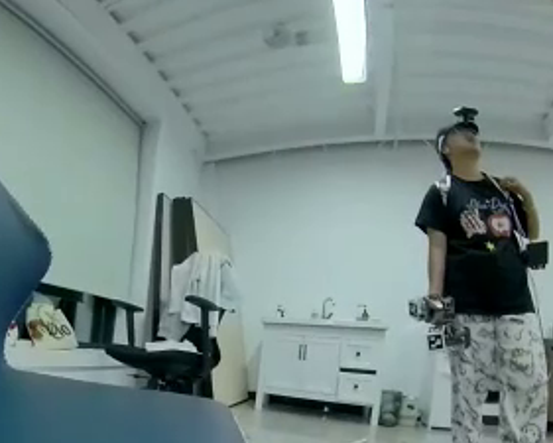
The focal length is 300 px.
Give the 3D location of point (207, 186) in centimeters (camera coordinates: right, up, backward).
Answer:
(-80.9, 45.3, -372.8)

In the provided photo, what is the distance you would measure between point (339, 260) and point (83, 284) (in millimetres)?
2410

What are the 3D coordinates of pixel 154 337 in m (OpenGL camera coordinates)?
(-0.910, -0.874, -2.043)

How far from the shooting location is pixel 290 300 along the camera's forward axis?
306.7 cm

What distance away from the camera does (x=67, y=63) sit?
6.517 ft

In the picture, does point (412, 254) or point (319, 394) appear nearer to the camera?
point (319, 394)

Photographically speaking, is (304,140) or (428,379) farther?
(304,140)

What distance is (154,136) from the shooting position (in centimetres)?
280.9

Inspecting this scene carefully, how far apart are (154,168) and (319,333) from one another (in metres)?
2.043

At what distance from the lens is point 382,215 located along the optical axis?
10.795 ft

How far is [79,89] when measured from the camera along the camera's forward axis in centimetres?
207.8

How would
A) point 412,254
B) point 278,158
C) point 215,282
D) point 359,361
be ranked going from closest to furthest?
point 215,282, point 359,361, point 412,254, point 278,158

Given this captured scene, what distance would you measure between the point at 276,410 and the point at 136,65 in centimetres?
322.4

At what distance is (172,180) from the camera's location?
293.3 cm

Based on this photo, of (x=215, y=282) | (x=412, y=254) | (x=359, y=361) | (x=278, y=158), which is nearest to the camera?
(x=215, y=282)

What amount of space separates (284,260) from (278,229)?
1.175 ft

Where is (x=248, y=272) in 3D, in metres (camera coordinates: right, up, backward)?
(-0.279, -0.536, -3.238)

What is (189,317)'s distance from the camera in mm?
1788

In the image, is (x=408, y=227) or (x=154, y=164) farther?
(x=408, y=227)

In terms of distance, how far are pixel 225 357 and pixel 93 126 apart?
223.8 centimetres

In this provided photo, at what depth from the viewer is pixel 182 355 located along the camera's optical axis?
4.847 feet

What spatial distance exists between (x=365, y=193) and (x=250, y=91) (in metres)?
1.520

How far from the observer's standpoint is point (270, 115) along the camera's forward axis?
345.3cm
